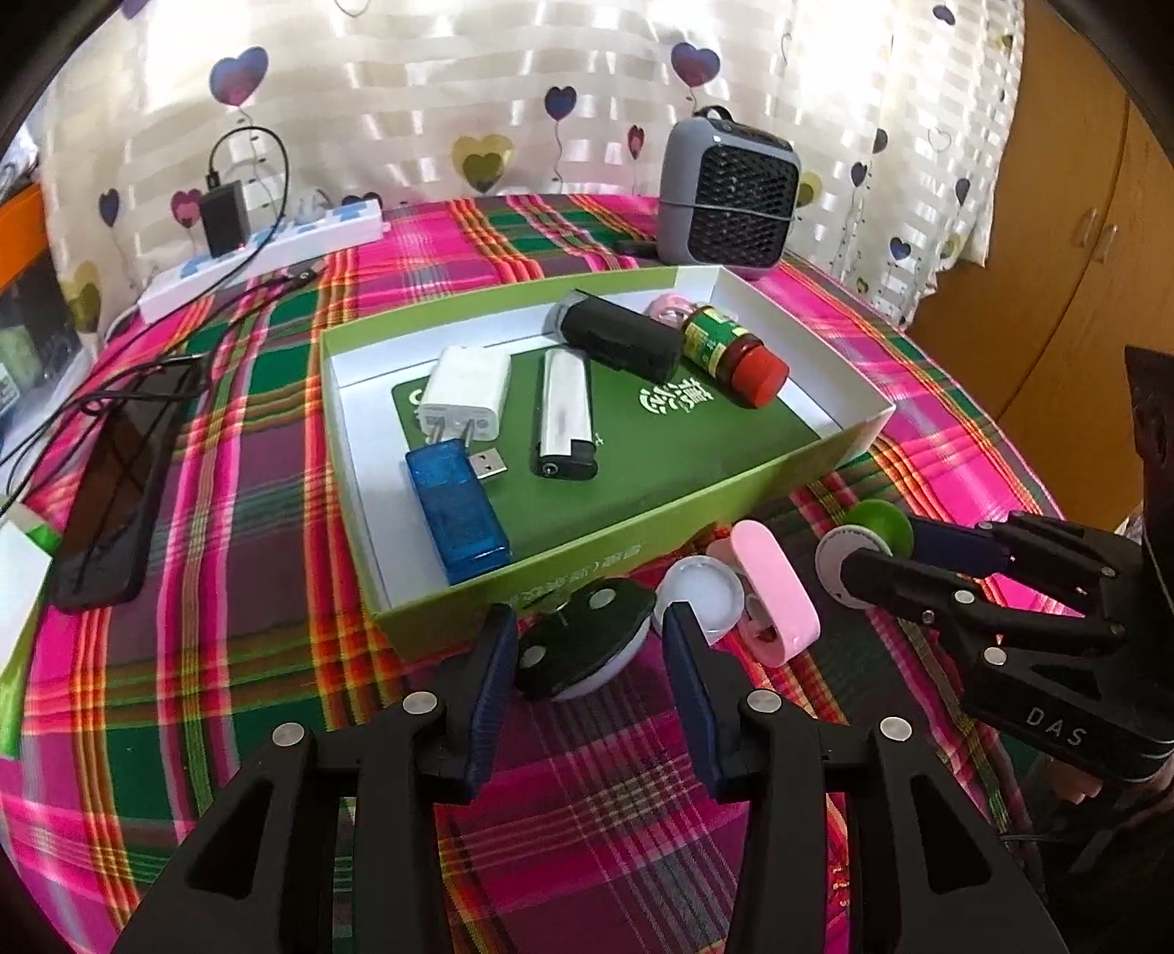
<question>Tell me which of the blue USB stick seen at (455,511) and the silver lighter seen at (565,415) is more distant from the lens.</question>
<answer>the silver lighter</answer>
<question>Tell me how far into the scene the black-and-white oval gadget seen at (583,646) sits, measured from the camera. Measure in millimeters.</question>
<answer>110 mm</answer>
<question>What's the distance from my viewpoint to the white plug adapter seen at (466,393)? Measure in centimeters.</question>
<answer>17.0 cm</answer>
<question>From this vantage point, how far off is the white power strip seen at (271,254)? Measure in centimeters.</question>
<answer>27.8 cm</answer>
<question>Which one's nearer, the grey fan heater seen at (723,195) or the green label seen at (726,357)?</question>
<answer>the green label</answer>
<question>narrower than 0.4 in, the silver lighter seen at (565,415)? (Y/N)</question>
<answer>N</answer>
